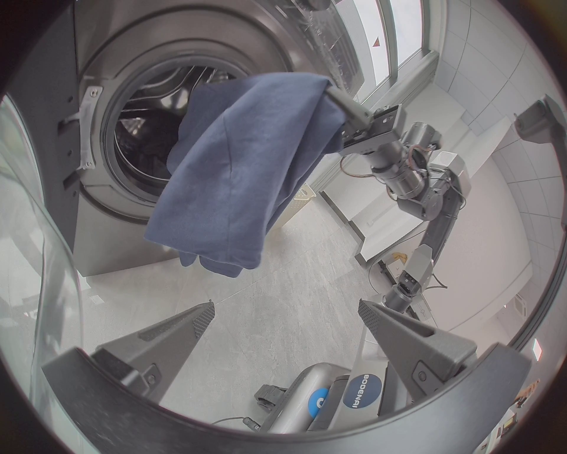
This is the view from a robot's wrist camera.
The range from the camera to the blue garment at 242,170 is 13cm.
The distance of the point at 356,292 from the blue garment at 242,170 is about 150cm.
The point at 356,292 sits 127cm from the camera.
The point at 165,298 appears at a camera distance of 40cm.
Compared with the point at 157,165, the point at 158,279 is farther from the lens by 8cm.
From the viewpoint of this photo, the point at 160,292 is 40cm away.
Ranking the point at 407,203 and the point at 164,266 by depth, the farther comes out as the point at 164,266.
